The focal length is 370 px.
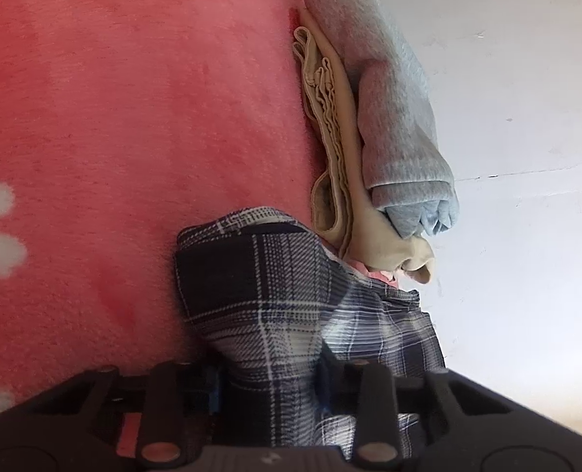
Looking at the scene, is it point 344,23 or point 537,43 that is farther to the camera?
point 537,43

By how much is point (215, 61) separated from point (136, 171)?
0.297ft

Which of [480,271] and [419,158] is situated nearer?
[419,158]

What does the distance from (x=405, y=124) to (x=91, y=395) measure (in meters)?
0.239

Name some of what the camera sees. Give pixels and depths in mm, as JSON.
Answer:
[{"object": "pink fleece blanket", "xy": [94, 120], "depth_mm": 104}, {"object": "white wall", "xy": [538, 144], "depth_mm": 1028}]

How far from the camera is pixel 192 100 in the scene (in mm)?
155

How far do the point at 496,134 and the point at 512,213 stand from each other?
0.914 feet

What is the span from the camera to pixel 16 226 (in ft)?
0.247

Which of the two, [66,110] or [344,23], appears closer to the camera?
[66,110]

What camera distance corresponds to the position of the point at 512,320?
1.025 m

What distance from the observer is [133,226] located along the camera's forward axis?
0.376 ft

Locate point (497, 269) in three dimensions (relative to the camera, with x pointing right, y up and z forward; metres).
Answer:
(0.681, -0.099, 1.065)

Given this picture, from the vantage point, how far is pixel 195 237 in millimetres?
129

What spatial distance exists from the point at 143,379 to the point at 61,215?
0.052m

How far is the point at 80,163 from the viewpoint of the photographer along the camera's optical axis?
97 mm

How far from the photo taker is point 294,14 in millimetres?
296

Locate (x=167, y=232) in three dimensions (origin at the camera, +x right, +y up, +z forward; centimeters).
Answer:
(-4.5, 0.2, 12.9)

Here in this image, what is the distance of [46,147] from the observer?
8.6 cm
